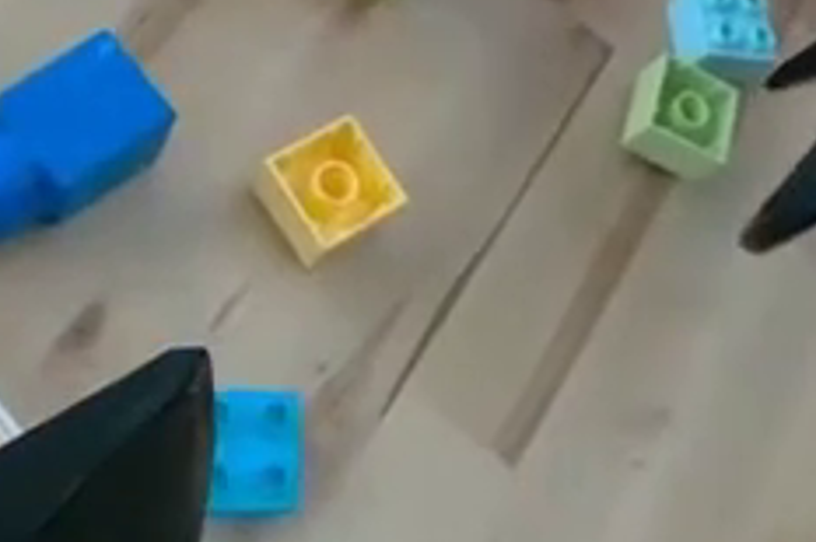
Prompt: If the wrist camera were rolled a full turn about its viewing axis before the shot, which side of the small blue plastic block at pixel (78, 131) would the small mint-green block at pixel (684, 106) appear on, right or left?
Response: Right.

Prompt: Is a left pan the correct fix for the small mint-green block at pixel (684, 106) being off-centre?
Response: No.

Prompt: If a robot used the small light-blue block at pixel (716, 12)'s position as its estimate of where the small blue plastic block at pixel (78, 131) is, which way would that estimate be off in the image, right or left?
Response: Right.

